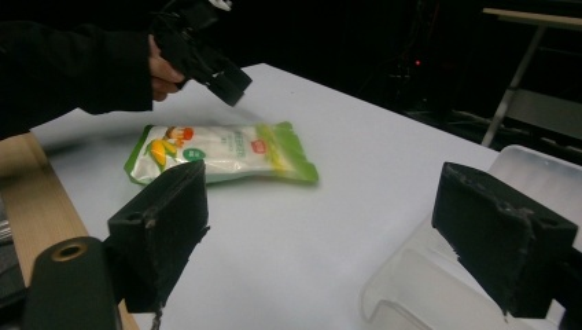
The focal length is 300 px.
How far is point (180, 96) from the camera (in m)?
0.57
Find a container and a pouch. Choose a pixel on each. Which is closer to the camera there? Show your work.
Container: pixel (412, 274), depth ≈ 22.1 cm
Pouch: pixel (218, 156), depth ≈ 35.1 cm
Depths: 22.1 < 35.1
Closer: container
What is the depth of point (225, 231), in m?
0.30
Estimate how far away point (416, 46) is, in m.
1.88
